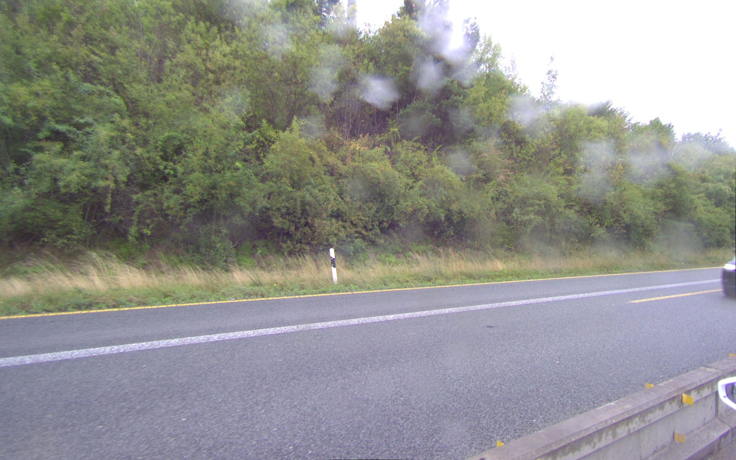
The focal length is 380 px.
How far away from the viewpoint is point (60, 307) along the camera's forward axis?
682cm

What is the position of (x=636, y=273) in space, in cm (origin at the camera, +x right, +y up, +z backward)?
(1019, -150, -1446)

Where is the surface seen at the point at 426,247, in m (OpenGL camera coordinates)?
(2.29, -0.56, -15.54)

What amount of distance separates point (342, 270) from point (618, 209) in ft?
65.6

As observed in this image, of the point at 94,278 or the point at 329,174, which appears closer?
the point at 94,278

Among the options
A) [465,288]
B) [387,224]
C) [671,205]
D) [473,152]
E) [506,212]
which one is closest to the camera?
[465,288]

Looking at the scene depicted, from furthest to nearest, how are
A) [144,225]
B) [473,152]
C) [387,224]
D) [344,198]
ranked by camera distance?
[473,152] > [387,224] > [344,198] > [144,225]

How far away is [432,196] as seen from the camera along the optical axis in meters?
15.3

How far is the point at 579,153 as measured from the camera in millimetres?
29021

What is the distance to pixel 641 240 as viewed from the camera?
23.8m

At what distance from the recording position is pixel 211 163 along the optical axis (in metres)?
11.2

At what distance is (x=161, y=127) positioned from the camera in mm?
10990

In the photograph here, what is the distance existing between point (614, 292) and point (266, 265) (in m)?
9.55

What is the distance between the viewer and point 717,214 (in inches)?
1156

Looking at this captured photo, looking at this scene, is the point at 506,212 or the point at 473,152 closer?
the point at 473,152

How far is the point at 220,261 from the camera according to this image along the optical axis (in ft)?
33.8

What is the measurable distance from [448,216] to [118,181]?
38.5 ft

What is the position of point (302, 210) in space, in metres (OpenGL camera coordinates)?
(-2.30, 0.72, -12.69)

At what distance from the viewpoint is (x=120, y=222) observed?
11071 millimetres

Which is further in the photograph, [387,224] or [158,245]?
[387,224]

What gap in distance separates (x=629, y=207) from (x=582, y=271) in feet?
37.0

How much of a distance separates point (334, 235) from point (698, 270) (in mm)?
15706

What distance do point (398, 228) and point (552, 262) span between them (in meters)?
6.61
